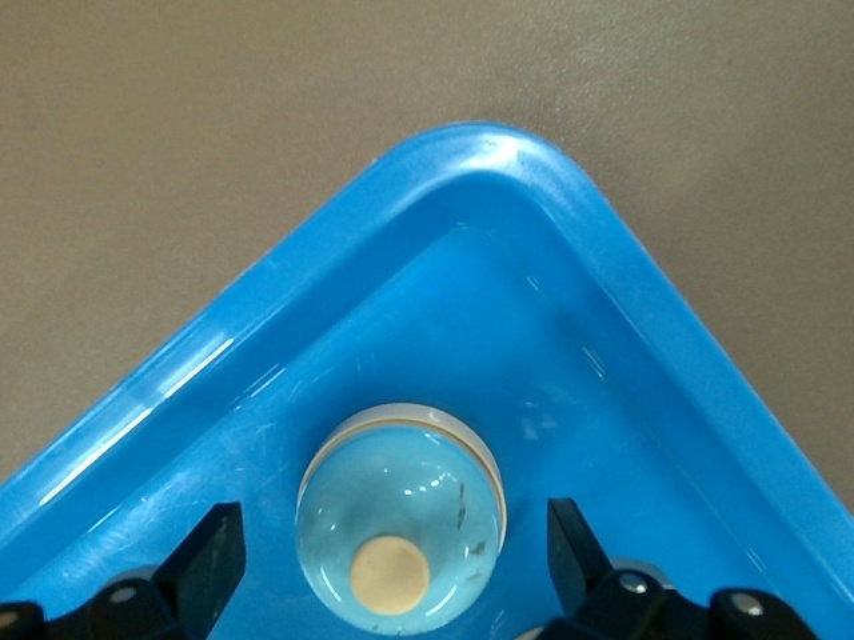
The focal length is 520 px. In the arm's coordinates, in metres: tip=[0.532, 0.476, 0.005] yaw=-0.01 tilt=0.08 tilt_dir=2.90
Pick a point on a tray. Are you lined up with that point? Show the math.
Tray: at (470, 283)
Where the gripper would land: (396, 509)
Offset right in the picture ≈ 0.023 m
Offset up in the picture ≈ 0.072 m
Picture right, in the arm's axes = (cos(yaw), sin(yaw)) = (cos(-0.01), sin(-0.01)) = (1.000, -0.010)
Picture up, in the arm's axes = (-sin(yaw), cos(yaw)) = (0.010, 1.000)
Move = offset right × picture right + offset up × picture up = 0.023 × (1.000, -0.010) + 0.072 × (0.010, 1.000) = (0.024, 0.072) m
Target = tip + move = (0.532, 0.476) + (0.024, 0.072) = (0.556, 0.548) m
Length of the move = √(0.024² + 0.072²) = 0.076 m
Lined up (within 0.02 m)? 0.076 ≥ 0.02, so no
